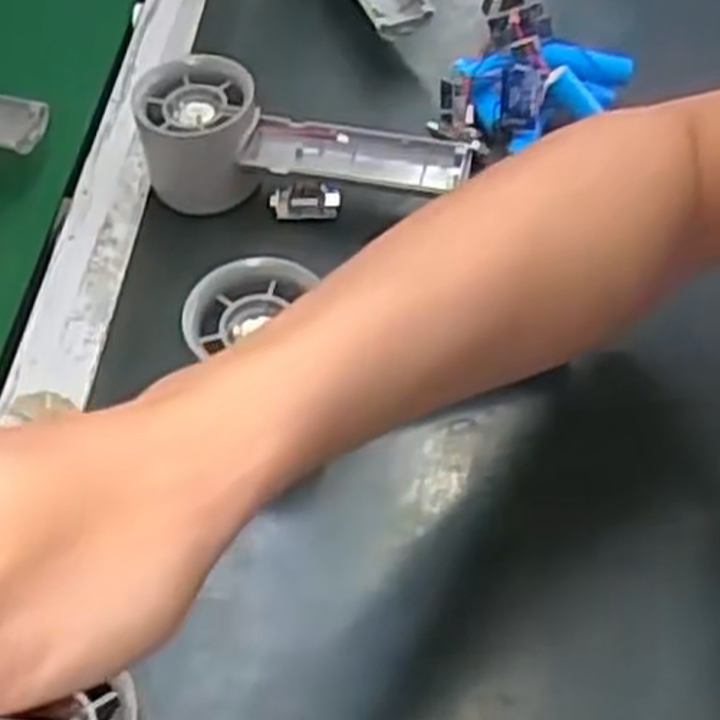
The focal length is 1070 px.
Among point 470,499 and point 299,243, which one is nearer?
point 470,499

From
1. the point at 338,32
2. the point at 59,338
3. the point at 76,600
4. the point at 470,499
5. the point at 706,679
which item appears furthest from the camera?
the point at 338,32

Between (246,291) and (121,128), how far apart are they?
0.573 feet

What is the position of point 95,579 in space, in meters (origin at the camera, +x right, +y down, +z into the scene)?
(-0.046, 0.038, 0.186)

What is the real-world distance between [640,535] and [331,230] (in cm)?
20.6

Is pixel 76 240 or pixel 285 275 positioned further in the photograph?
pixel 76 240

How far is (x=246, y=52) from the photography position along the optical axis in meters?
0.673

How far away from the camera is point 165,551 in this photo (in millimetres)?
197

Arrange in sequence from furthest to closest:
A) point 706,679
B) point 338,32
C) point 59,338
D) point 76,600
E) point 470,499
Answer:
point 338,32, point 59,338, point 470,499, point 706,679, point 76,600

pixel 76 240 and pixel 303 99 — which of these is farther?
pixel 303 99

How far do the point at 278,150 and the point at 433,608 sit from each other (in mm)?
227

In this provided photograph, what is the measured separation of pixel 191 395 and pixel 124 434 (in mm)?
21

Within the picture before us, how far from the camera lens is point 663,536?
0.408 meters

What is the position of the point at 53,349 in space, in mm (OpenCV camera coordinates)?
(-137, -5, 473)

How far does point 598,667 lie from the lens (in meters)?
0.382

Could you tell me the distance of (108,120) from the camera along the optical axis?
1.828 feet

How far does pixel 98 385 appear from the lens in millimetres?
462

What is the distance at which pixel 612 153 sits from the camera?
342 millimetres

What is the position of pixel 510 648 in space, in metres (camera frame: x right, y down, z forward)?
(0.053, 0.102, 0.390)

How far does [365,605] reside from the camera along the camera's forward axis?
1.301 feet

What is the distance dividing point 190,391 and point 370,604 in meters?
0.191

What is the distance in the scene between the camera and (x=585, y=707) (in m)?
0.376

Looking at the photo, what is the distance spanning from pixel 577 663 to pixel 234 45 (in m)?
0.449
